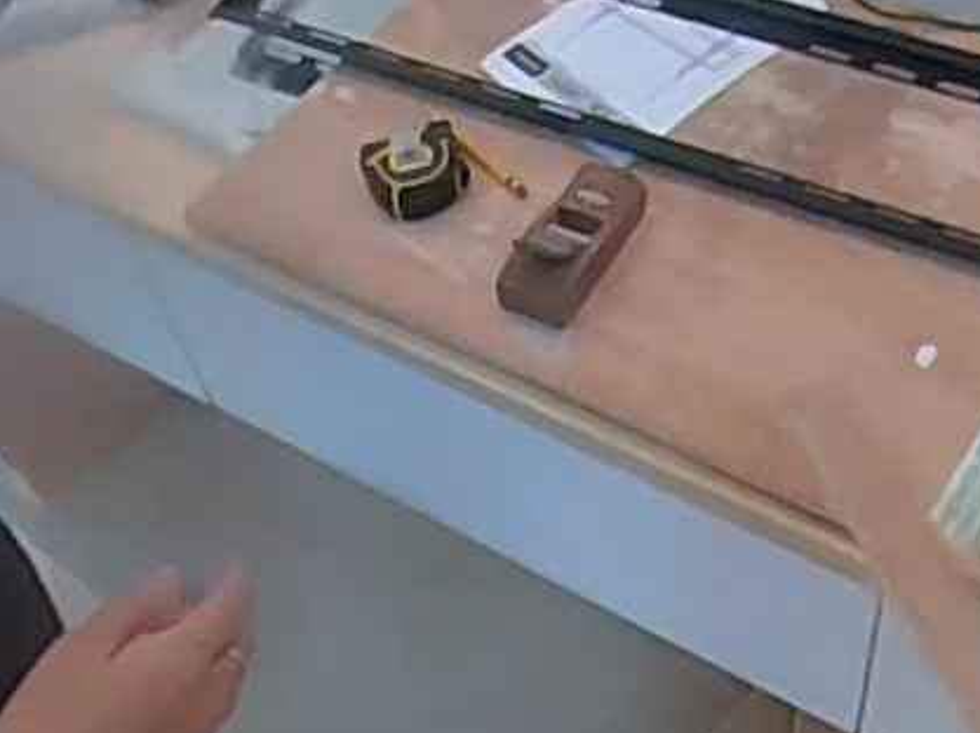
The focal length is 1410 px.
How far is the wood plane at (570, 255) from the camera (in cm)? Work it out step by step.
Edges: (621, 167), (520, 316)
Actual size ≈ 10.6 cm
Size in pixels = √((621 − 520)² + (316 − 167)²) = 180 px
Distance = focal length × actual size ÷ size in pixels = 1410 × 10.6 ÷ 180 = 83.0 cm
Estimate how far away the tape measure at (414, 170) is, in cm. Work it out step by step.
Edges: (367, 189), (464, 155)
Actual size ≈ 6.3 cm
Size in pixels = √((464 − 367)² + (189 − 155)²) = 103 px
Distance = focal length × actual size ÷ size in pixels = 1410 × 6.3 ÷ 103 = 86.2 cm
